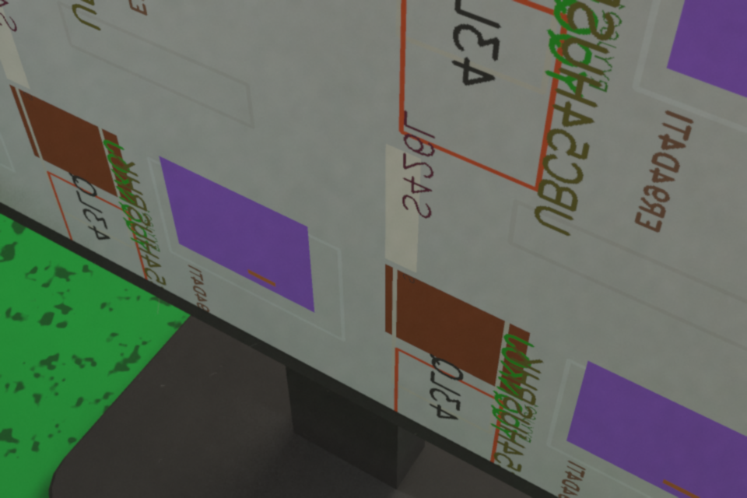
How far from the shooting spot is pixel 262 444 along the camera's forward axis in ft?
1.616

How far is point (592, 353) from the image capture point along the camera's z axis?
0.313 metres

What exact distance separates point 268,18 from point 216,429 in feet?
0.846

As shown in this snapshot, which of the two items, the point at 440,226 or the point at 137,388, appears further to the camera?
the point at 137,388

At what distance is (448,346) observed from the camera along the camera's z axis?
13.90 inches

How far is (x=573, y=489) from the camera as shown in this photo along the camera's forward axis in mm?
372

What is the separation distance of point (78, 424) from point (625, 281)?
0.316 metres

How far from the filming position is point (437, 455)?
489mm

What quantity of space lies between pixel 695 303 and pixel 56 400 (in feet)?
1.128

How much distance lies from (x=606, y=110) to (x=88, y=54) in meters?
0.182

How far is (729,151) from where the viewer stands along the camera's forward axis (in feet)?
0.772

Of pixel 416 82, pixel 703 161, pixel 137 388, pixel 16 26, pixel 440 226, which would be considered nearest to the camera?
pixel 703 161

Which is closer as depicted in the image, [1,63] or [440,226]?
[440,226]

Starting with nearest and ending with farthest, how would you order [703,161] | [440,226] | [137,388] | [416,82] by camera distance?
1. [703,161]
2. [416,82]
3. [440,226]
4. [137,388]

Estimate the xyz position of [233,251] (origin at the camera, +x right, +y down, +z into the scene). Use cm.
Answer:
(-5.0, 0.1, 38.8)

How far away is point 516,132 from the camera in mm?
267

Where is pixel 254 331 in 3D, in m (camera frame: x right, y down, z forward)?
(-0.046, 0.032, 0.423)

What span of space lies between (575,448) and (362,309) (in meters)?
0.084

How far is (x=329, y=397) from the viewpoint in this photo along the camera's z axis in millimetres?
451

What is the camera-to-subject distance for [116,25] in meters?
0.330

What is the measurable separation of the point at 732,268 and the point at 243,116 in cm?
14.9

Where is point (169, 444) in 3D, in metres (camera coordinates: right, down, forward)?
(-0.093, 0.089, 0.493)
